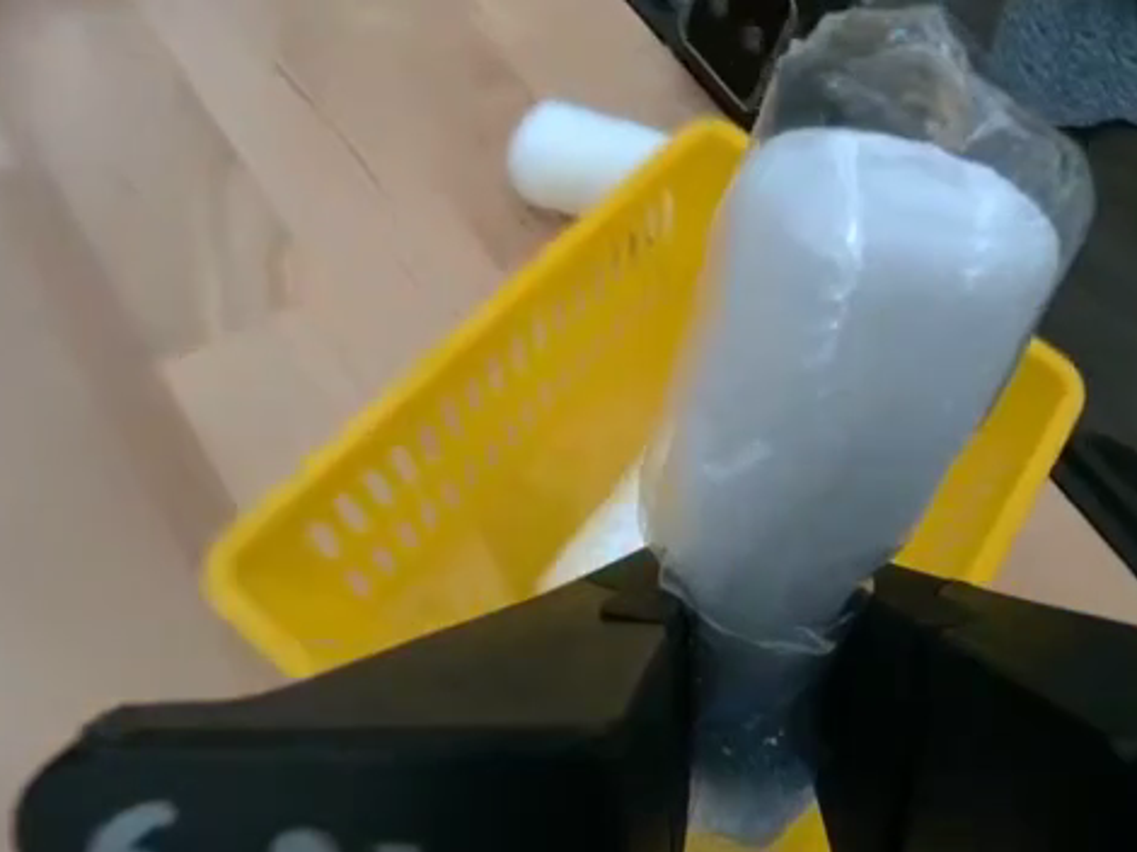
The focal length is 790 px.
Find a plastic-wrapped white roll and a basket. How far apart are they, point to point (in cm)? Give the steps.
Plastic-wrapped white roll: at (579, 148), depth ≈ 22.0 cm
Basket: at (407, 536), depth ≈ 16.9 cm
Offset across the image ≈ 10.7 cm
Depth offset = 22.0 - 16.9 = 5.1 cm
Total distance = √(offset across the image² + depth offset²) = √(10.7² + 5.1²) = 11.9 cm
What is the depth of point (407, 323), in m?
0.21
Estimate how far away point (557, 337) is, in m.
0.18
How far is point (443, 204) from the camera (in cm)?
23.2
